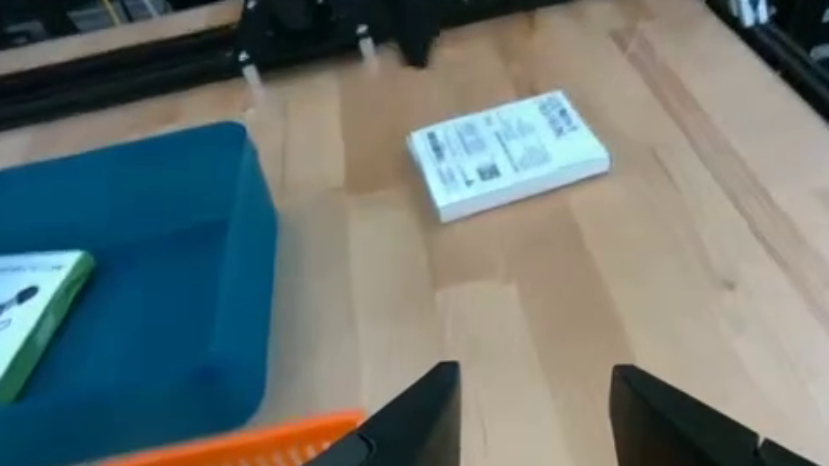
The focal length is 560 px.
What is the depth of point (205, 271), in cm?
36.2
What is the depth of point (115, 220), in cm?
37.7
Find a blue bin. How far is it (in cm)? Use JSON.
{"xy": [175, 288], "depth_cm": 35.6}
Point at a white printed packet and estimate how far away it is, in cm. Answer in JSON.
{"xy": [506, 155], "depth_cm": 37.1}
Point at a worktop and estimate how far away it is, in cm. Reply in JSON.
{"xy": [745, 288], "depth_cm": 30.0}
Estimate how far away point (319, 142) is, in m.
0.434
